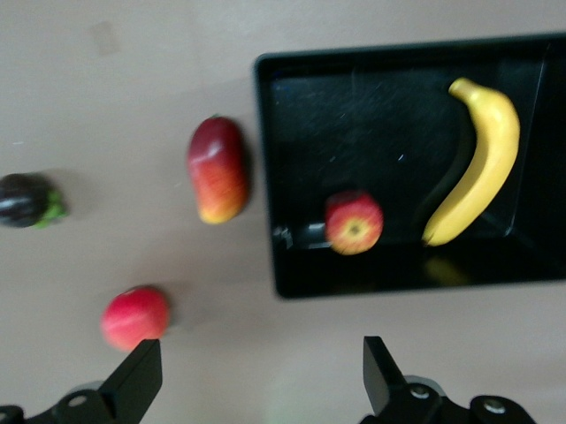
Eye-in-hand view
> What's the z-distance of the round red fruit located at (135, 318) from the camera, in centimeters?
42.4 cm
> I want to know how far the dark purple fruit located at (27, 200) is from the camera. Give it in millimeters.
380 mm
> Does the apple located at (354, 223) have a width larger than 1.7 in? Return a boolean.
True
